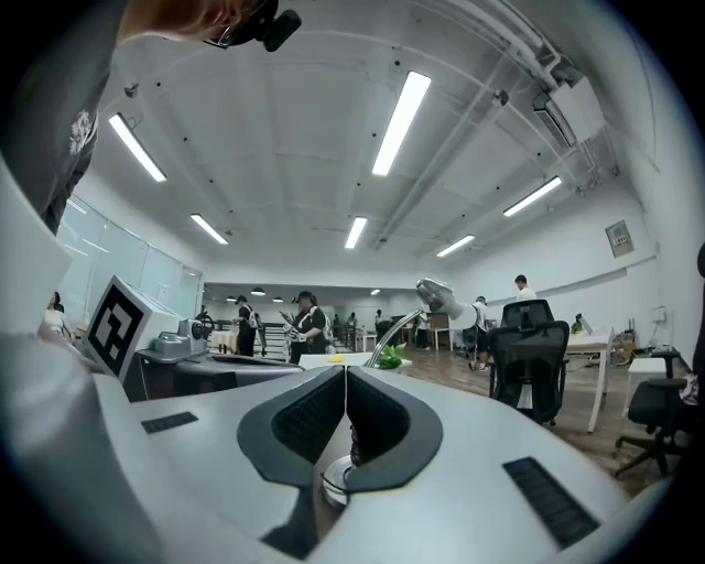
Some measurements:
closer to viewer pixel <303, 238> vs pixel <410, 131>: pixel <410, 131>
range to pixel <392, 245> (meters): 4.85
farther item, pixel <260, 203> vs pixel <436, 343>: pixel <436, 343>
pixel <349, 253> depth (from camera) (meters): 4.81
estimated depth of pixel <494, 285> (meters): 3.62
